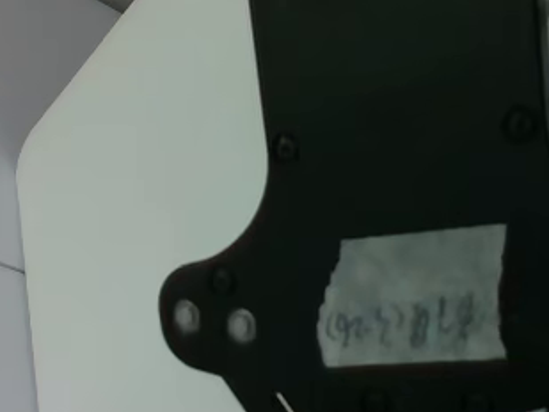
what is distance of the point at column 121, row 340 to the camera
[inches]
The camera is 22.6 in from the point at column 121, row 340.

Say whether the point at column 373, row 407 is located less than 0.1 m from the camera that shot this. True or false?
False

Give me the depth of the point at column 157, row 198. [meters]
0.584 m, roughly.

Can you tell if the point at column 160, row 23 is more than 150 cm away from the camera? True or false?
False

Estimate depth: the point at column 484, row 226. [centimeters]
15.1 cm or so.

